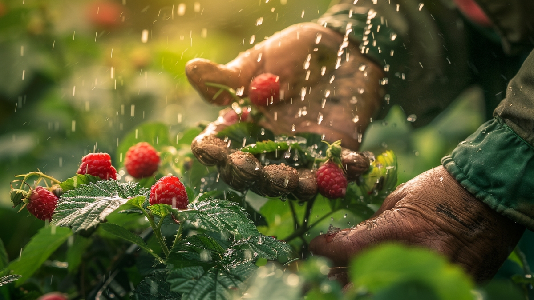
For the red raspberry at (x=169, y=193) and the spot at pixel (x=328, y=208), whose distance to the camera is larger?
The spot at pixel (x=328, y=208)
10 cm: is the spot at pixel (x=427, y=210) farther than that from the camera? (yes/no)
Yes
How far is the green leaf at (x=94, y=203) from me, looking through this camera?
Approximately 24.7 cm
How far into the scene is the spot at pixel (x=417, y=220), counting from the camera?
Approximately 32.1 cm
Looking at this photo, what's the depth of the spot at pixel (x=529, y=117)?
Approximately 30.1 cm
